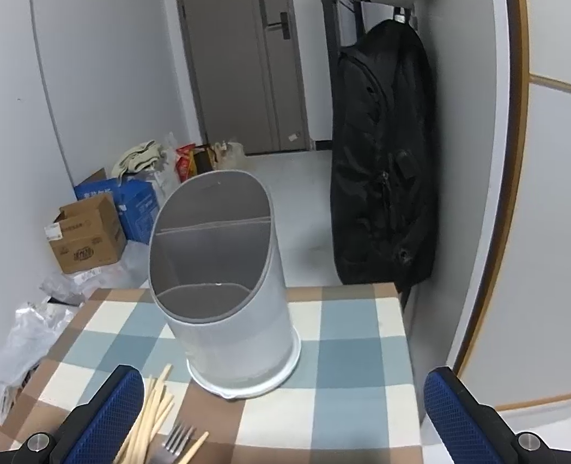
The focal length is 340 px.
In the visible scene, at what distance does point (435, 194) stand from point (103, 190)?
127.0 centimetres

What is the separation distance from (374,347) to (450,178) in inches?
10.05

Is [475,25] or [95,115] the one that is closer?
[475,25]

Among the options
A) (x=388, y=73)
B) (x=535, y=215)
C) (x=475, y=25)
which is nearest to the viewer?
(x=475, y=25)

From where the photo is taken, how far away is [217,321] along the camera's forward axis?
0.229 m

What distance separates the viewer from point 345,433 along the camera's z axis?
0.232m

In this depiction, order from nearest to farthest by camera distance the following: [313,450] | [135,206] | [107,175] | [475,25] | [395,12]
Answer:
[313,450]
[475,25]
[395,12]
[135,206]
[107,175]

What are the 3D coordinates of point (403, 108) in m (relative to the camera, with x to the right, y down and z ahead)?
(0.153, -0.165, 0.402)

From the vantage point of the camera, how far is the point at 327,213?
1.537 m

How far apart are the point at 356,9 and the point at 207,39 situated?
3.656 ft

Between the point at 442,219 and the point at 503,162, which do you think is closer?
the point at 503,162

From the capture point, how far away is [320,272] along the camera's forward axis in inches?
44.89

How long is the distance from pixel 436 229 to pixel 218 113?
235.3 centimetres

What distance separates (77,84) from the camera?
4.106 ft

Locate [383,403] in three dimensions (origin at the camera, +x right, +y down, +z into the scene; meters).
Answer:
(0.085, 0.145, 0.251)

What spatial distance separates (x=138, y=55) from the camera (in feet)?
5.753

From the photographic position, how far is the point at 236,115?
250.5cm

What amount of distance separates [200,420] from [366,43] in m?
0.519

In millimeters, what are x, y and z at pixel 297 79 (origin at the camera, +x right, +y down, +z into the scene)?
(84, -1136, 2301)

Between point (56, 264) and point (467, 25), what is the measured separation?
4.717 ft

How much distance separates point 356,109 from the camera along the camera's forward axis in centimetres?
41.1

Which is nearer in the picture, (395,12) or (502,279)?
(502,279)

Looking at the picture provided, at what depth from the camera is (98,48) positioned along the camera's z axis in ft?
4.491
